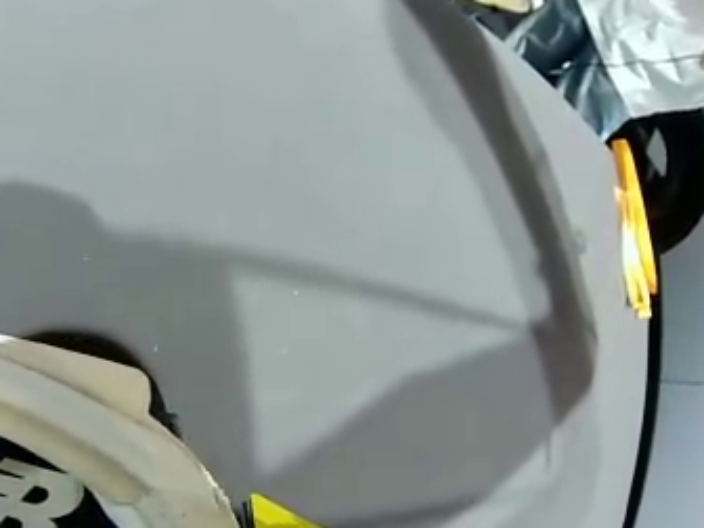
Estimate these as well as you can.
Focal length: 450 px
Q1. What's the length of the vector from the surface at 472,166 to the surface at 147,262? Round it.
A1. 23 cm.

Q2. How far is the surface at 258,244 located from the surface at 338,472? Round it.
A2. 11 cm.

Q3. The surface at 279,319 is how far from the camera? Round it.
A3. 19 cm.

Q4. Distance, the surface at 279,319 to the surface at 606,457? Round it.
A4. 49 cm.

